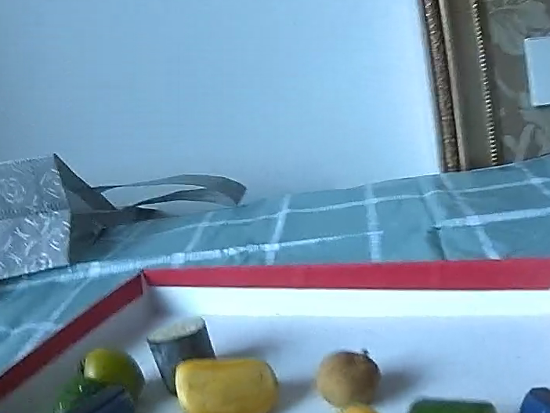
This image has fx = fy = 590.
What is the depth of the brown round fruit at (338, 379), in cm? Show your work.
Real size ~ 3.1 cm
Opposite edges: (316, 379), (379, 379)
Size in pixels = 379 - 316 = 63 px
Depth = focal length * real size / size in pixels = 590 * 3.1 / 63 = 29.0 cm
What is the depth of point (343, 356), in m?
0.28
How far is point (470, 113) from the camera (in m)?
0.72
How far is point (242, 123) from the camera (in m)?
0.79
